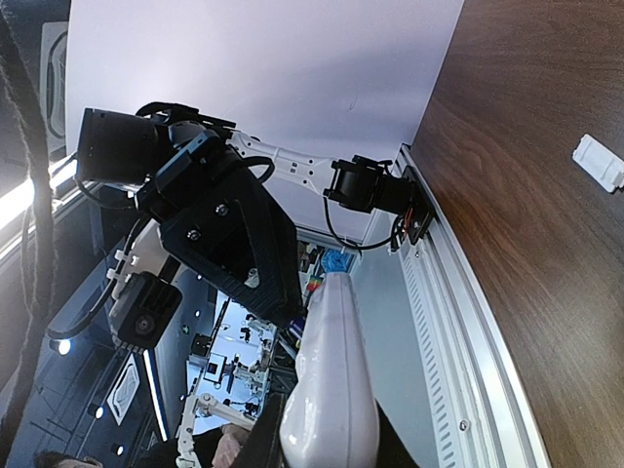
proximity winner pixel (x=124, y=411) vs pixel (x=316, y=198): pixel (x=316, y=198)
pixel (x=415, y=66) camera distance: 61.0 centimeters
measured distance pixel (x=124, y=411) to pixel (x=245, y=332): 239.8 centimeters
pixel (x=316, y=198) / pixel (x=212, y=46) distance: 43.7 centimeters
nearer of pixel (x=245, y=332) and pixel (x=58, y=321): pixel (x=58, y=321)
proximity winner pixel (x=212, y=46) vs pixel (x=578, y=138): pixel (x=578, y=138)
